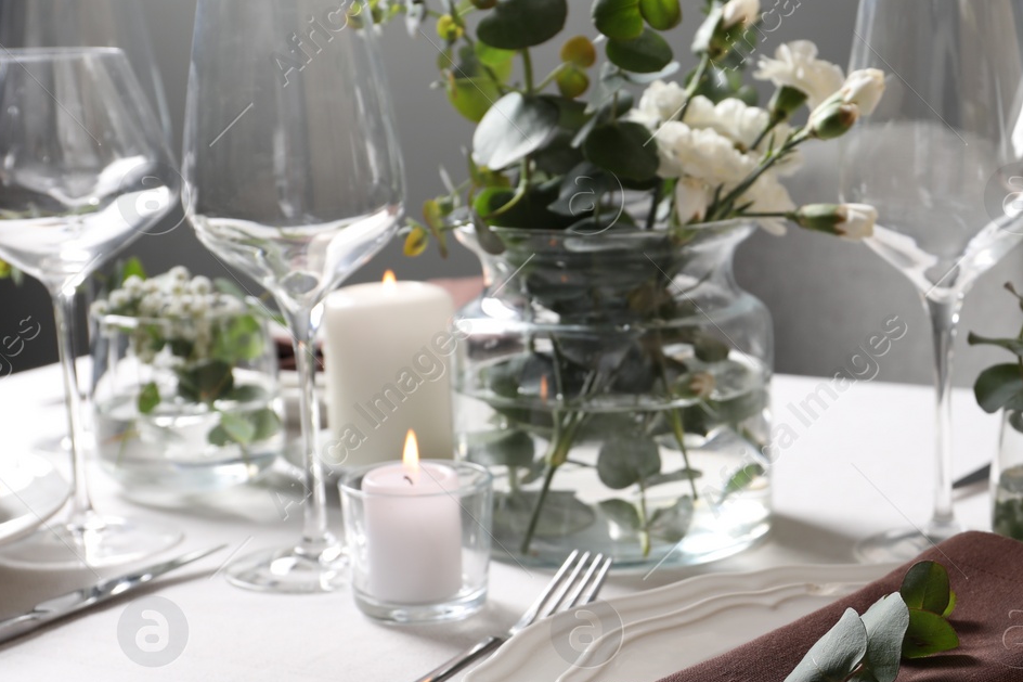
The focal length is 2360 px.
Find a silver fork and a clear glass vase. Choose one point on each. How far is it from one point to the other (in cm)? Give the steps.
Silver fork: at (546, 604), depth: about 88.9 cm
Clear glass vase: at (618, 395), depth: about 94.9 cm
Difference across the image: about 8.2 cm
Depth difference = 94.9 - 88.9 = 6.0 cm
Total distance = sqrt(difference across the image^2 + depth difference^2) = sqrt(8.2^2 + 6.0^2) = 10.2 cm
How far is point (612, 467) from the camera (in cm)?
94.9
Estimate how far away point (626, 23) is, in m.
0.94
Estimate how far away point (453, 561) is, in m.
0.90
